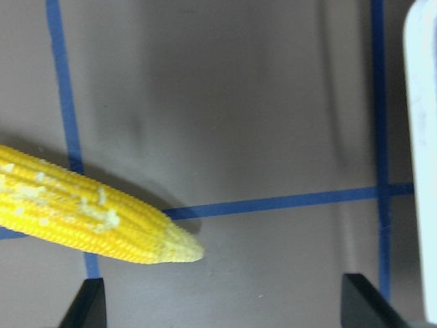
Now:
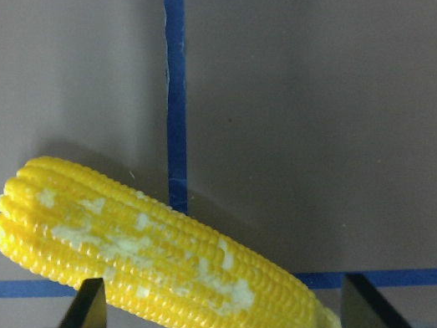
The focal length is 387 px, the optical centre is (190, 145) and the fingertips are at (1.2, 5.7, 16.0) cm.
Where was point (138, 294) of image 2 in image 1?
[40, 223]
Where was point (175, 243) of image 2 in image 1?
[63, 189]
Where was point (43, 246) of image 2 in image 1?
out of view
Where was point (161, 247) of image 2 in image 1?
[53, 192]
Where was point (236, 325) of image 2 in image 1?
[109, 239]
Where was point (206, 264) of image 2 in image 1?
[86, 201]
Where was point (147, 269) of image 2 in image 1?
[44, 207]
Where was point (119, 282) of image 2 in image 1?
[27, 216]
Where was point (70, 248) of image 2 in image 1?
out of view
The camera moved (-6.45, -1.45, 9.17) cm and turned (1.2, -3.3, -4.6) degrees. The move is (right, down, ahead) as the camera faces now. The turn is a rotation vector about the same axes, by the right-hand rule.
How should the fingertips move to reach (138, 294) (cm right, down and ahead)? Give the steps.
Match in image 1: (40, 223)
Lens distortion: small
Without the rotation = (40, 223) rotated by (-1.2, 3.3, 4.6) degrees = (59, 219)
Disparity in x = 59 - 138 = -79 px
Pixels from centre = 59 - 190 = -131 px
Depth = (focal length × move right - pixels from centre × move ahead) / disparity = (387 × (-6.45) - (-131) × 9.17) / (-79) = (-2496.15 - (-1201.27)) / (-79) = -1294.88 / (-79) = 16.4 cm
Right of the camera = (x - centre x) × depth / focal length = (138 - 190) × 16.4 / 387 = -2.2 cm
Down from the camera = (y - centre y) × depth / focal length = (294 - 145) × 16.4 / 387 = 6.3 cm
From the fingertips = (right, down, depth) - fingertips = (-2.2, 6.3, 16.4) - (1.2, 5.7, 16.0) = (-3.4, 0.6, 0.4) cm
If I closed now, would that point be between the fingertips? maybe
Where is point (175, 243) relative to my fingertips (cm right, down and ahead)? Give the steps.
Match in image 1: (63, 189)
Lens distortion: small
Without the rotation = (63, 189) rotated by (-1.2, 3.3, 4.6) degrees = (84, 187)
Disparity in x = 84 - 175 = -91 px
Pixels from centre = 84 - 190 = -106 px
Depth = (focal length × move right - pixels from centre × move ahead) / disparity = (387 × (-6.45) - (-106) × 9.17) / (-91) = (-2496.15 - (-972.02)) / (-91) = -1524.13 / (-91) = 16.7 cm
Right of the camera = (x - centre x) × depth / focal length = (175 - 190) × 16.7 / 387 = -0.6 cm
Down from the camera = (y - centre y) × depth / focal length = (243 - 145) × 16.7 / 387 = 4.2 cm
From the fingertips = (right, down, depth) - fingertips = (-0.6, 4.2, 16.7) - (1.2, 5.7, 16.0) = (-1.8, -1.5, 0.7) cm
If I closed now, would that point be between the fingertips? maybe
